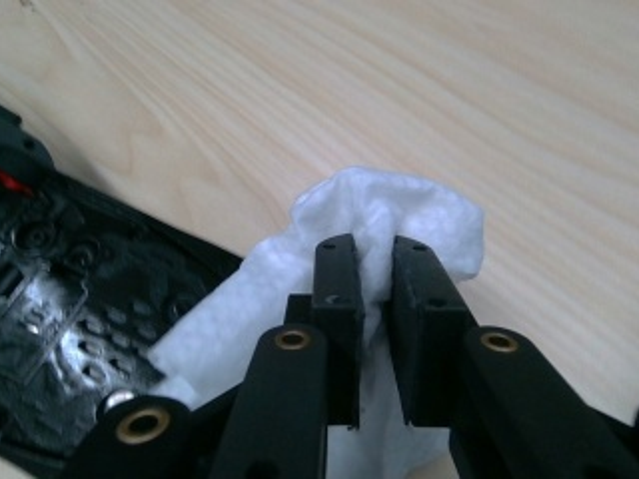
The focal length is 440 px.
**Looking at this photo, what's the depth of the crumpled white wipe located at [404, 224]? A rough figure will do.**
9 cm

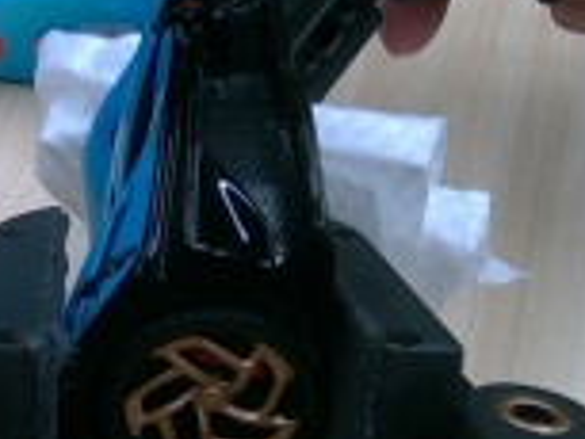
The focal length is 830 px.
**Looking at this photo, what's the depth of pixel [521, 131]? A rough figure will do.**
30 cm

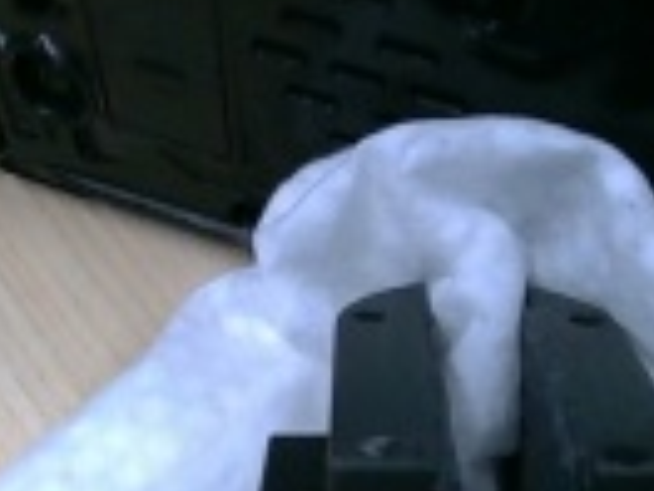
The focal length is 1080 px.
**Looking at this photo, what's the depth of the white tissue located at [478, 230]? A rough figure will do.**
9 cm

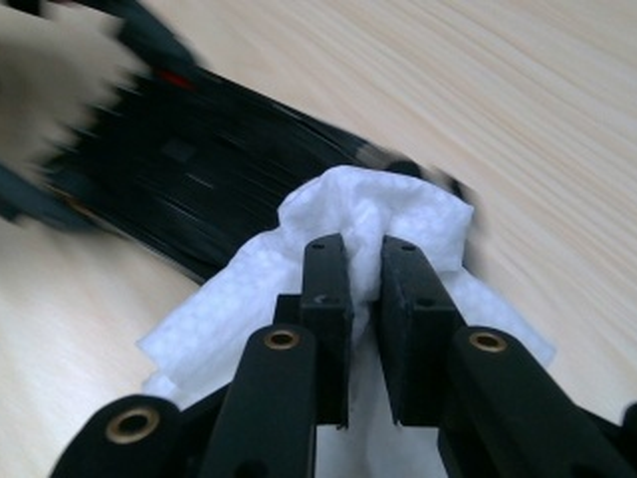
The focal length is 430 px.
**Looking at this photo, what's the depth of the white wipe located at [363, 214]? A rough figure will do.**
9 cm

